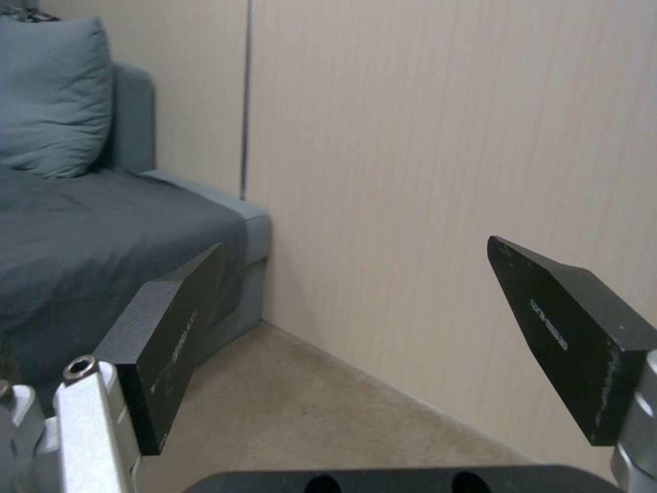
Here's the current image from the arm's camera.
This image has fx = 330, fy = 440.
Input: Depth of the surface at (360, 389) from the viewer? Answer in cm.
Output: Roughly 102.1 cm from the viewpoint.
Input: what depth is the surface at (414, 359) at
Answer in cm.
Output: It's about 96.4 cm away.
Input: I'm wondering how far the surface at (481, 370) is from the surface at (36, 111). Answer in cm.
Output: Roughly 155.7 cm.
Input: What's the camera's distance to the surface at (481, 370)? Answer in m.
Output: Estimated at 0.869 m.
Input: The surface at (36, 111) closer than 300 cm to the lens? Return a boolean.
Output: true
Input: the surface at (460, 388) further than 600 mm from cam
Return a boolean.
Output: true
